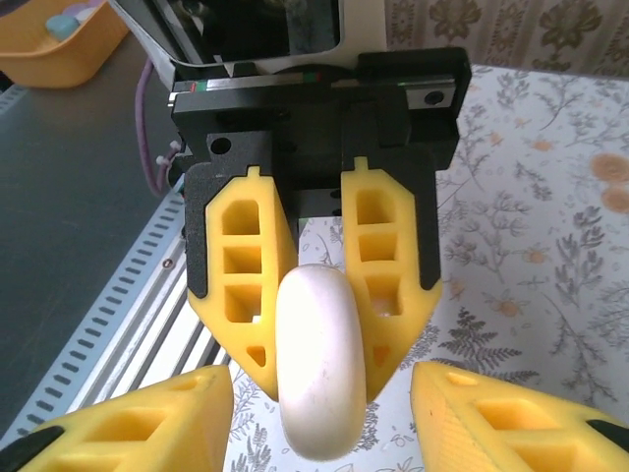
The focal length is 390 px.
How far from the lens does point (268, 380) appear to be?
101mm

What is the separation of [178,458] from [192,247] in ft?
0.19

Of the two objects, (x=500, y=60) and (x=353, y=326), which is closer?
(x=353, y=326)

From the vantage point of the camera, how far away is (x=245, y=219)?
0.11m

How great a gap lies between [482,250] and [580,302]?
0.280 feet

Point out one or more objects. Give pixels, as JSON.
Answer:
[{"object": "yellow tub", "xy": [49, 39]}]

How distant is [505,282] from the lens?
1.070 ft

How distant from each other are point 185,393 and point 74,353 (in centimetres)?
33.5

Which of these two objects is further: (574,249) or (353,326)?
(574,249)

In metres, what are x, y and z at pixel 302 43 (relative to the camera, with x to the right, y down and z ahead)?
(-0.004, -0.055, 0.108)

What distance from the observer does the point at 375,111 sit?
0.359ft

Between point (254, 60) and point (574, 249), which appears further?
point (574, 249)

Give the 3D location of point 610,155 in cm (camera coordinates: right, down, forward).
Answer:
(29.8, -8.1, 38.5)

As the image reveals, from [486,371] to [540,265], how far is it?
4.30 inches

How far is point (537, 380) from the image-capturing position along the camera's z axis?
0.926 feet

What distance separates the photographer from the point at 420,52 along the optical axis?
11.8 centimetres

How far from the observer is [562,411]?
65 millimetres

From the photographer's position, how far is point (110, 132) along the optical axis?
19.72 inches
